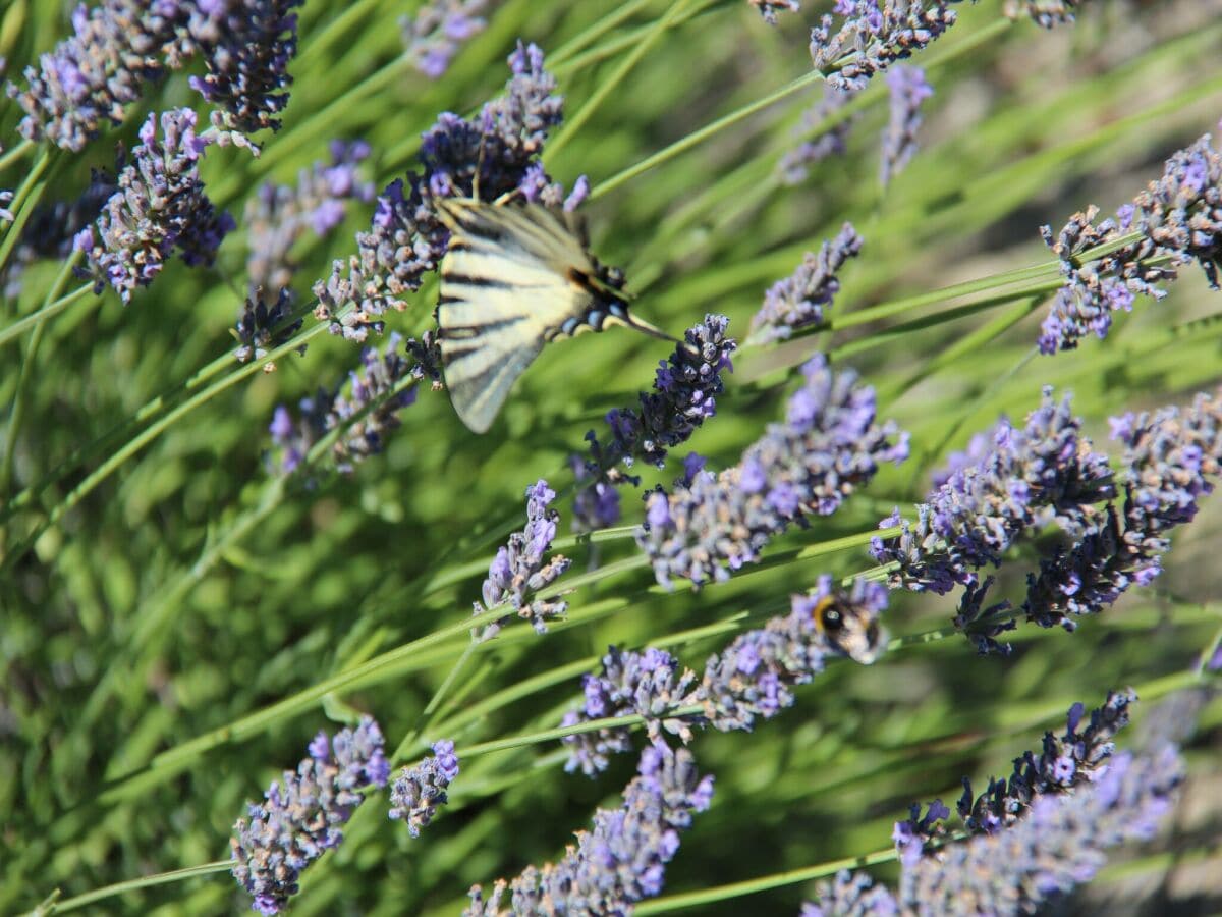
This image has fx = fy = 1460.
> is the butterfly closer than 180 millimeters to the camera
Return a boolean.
false
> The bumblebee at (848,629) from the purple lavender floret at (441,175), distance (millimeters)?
129 millimeters
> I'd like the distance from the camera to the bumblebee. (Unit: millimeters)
280 millimeters
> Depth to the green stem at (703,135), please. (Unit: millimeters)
338 millimeters
